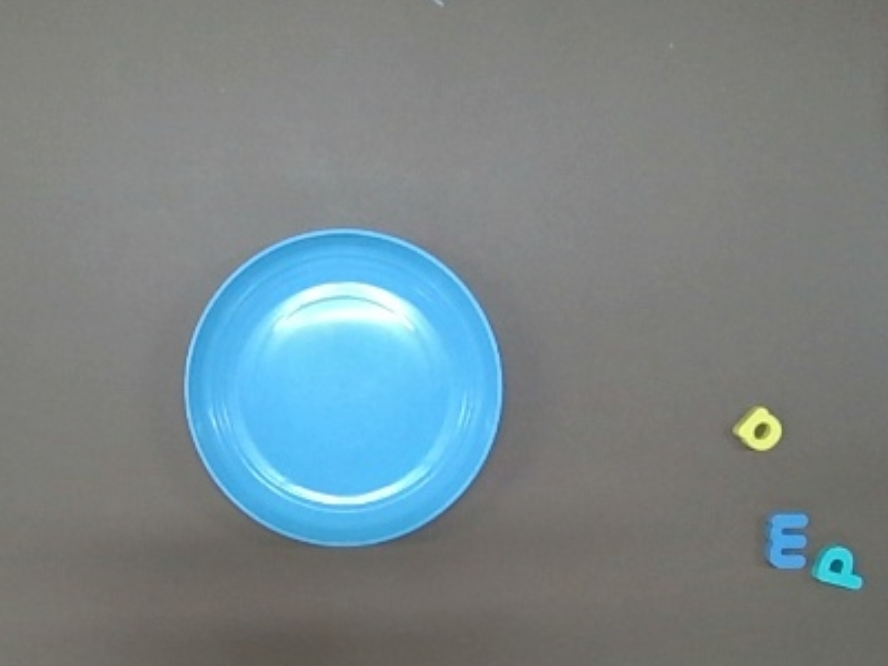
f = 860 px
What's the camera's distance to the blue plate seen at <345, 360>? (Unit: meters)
0.554 meters
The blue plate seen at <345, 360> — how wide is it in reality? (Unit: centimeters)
19.7 centimeters
